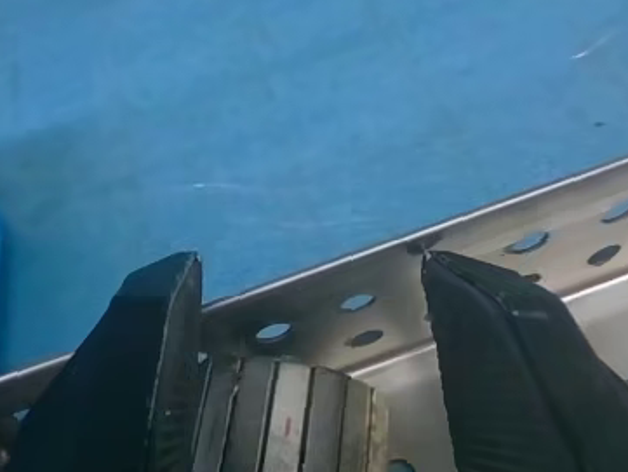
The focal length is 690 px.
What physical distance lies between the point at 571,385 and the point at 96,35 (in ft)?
0.63

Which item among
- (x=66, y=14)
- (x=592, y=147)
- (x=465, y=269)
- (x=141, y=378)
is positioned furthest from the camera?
(x=66, y=14)

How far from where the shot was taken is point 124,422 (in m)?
0.07

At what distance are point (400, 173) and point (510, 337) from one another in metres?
0.09

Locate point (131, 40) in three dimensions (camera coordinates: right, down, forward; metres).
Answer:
(-0.058, -0.062, 0.214)

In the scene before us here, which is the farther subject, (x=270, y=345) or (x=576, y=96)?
(x=576, y=96)

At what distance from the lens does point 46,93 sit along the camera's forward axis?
8.14 inches

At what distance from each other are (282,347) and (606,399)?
70 millimetres

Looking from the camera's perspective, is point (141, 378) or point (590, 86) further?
point (590, 86)

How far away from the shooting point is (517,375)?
0.08 m

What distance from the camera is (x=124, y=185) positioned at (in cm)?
18.0

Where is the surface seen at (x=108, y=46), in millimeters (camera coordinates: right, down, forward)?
(-66, -61, 215)

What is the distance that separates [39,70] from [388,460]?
16.3 centimetres

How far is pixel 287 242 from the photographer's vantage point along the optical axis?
15.9cm

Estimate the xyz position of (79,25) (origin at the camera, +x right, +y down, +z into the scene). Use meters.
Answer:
(-0.079, -0.071, 0.223)

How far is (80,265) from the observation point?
0.17 metres

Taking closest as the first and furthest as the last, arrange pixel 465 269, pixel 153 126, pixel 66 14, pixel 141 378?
pixel 141 378, pixel 465 269, pixel 153 126, pixel 66 14

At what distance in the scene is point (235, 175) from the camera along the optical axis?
174 millimetres

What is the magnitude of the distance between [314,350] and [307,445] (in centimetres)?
3.0

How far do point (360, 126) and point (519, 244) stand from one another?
0.06 metres

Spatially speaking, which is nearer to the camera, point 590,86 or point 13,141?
point 590,86

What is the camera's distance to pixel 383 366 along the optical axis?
0.14m

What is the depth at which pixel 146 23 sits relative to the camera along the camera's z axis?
0.22m
